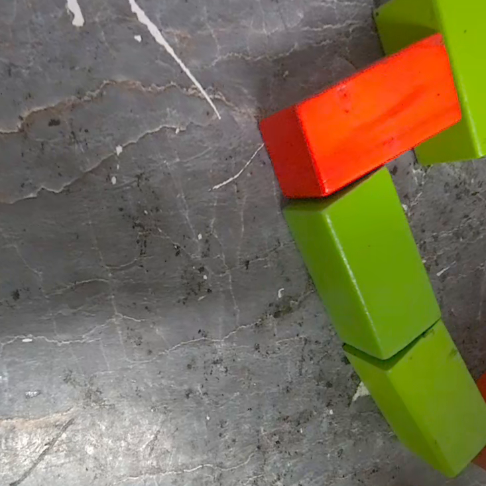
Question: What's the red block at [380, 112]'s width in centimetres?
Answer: Roughly 2.9 centimeters.

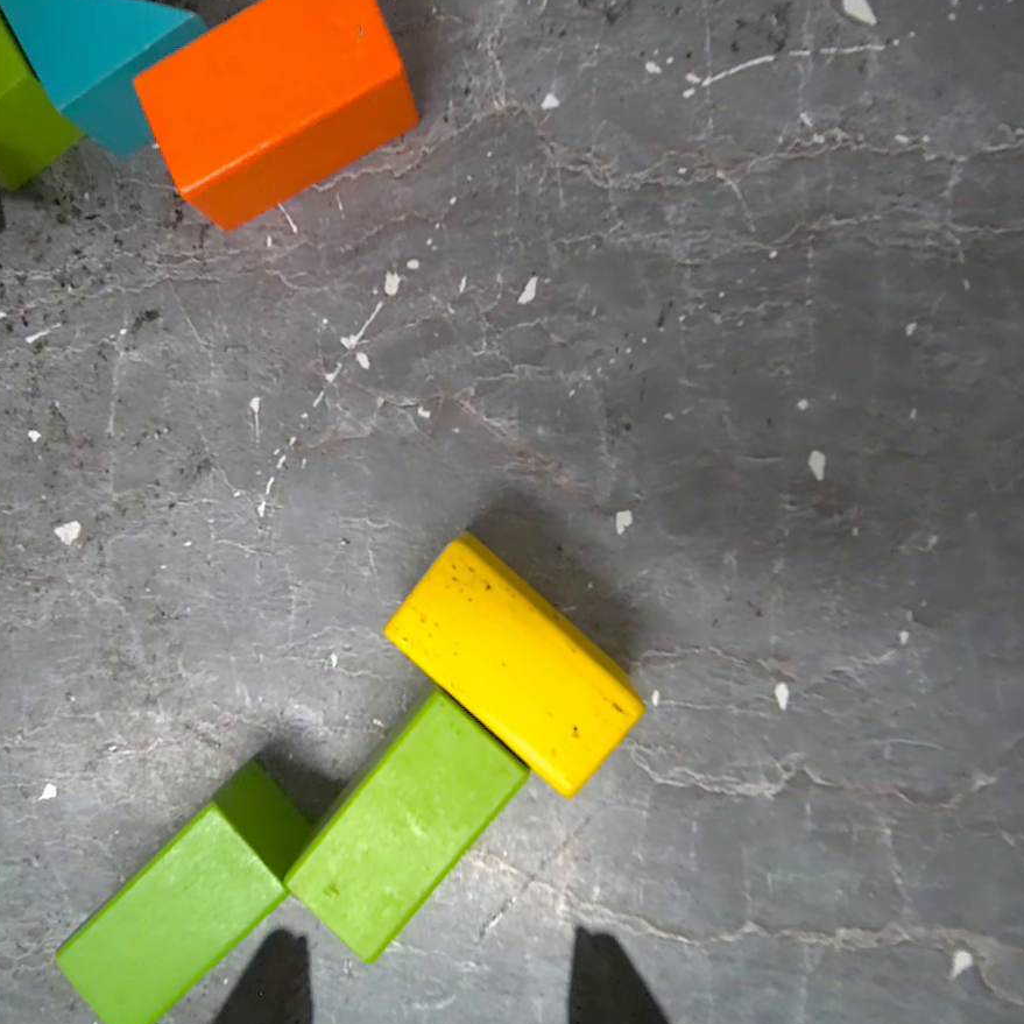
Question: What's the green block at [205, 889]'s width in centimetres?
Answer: Roughly 2.9 centimeters.

